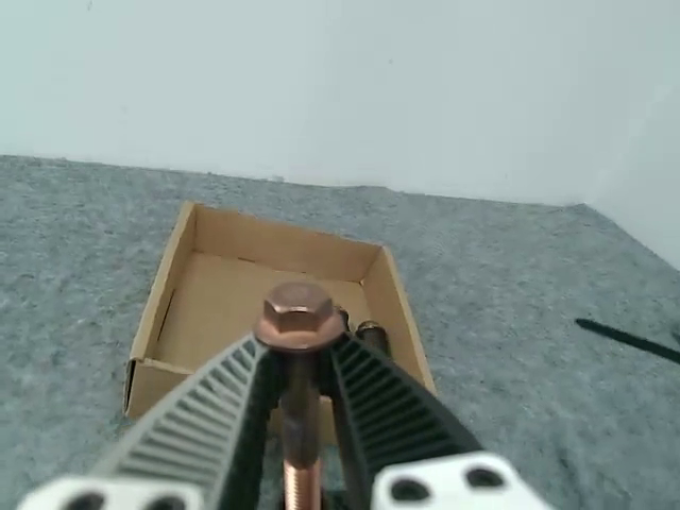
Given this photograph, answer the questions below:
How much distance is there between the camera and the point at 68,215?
1.247 feet

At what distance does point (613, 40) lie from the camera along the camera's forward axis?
22.50 inches

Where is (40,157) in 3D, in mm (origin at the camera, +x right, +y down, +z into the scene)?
(-276, -92, 444)

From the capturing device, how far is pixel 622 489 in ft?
0.94

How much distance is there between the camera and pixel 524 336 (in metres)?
0.40

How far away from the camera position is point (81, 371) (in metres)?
0.26

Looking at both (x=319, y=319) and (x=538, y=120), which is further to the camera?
(x=538, y=120)

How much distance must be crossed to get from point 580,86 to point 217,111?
0.44 metres

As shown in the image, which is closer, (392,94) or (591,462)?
(591,462)

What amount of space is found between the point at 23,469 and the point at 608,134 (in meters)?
0.73

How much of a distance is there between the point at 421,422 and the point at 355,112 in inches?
18.57

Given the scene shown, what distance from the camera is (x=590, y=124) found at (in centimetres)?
64.3

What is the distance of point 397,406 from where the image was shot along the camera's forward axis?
90 millimetres

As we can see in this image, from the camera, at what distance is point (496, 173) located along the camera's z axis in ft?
2.10

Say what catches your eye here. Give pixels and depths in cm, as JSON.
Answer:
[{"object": "bare white wall", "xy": [425, 84], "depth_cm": 52.6}]

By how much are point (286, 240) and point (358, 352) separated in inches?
10.56

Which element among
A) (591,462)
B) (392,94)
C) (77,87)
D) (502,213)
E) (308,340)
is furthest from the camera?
(502,213)

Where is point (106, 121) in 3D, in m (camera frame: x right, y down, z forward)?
(-0.216, -0.125, 0.446)
